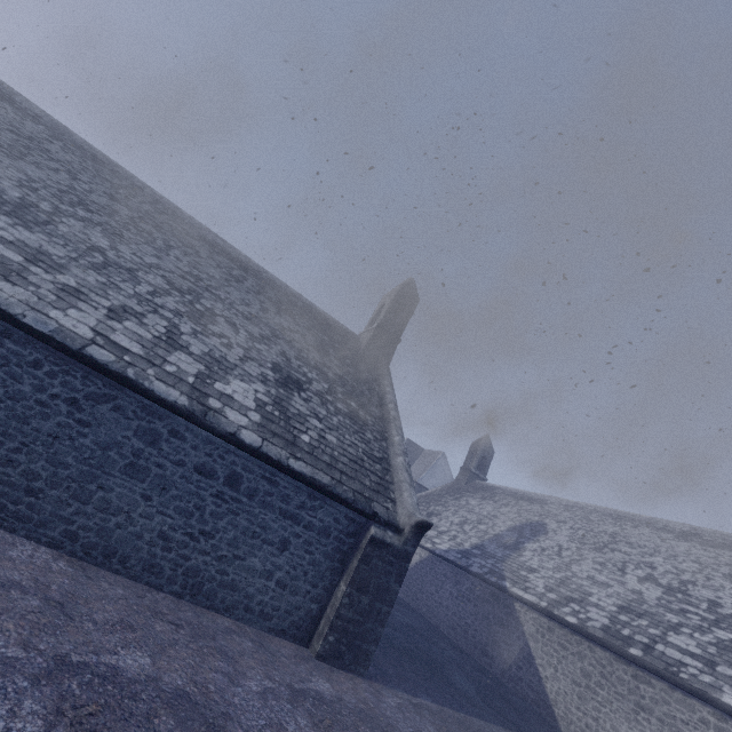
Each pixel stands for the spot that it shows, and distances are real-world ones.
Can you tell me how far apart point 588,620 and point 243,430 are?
1340cm

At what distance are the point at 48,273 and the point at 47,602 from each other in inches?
229

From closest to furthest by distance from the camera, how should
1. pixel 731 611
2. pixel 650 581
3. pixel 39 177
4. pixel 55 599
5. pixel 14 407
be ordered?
pixel 55 599
pixel 14 407
pixel 39 177
pixel 731 611
pixel 650 581

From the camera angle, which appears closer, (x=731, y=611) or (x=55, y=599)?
(x=55, y=599)

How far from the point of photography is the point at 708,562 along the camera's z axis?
14.3m

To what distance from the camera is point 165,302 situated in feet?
29.1

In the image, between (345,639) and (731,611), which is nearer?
(345,639)

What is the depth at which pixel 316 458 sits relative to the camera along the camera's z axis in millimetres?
8312

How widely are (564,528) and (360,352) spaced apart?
14.4 meters

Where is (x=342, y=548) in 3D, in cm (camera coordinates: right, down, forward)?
(-51, 397, 797)

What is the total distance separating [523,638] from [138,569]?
1384cm

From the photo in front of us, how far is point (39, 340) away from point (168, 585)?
4816mm

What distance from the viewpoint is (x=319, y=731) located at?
5027 millimetres

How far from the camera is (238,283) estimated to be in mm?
12195

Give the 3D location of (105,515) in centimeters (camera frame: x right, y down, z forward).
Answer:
(-448, 257, 630)

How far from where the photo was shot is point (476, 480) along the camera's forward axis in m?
29.3

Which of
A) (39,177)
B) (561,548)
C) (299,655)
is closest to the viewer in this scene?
(299,655)

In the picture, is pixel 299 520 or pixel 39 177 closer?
pixel 299 520

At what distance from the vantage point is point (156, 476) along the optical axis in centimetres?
669

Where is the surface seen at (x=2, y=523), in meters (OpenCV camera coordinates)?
(-5.69, 2.47, 5.74)

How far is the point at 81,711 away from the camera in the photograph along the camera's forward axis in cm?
344

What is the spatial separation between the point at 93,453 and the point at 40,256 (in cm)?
422

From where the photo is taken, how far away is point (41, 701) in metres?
3.33
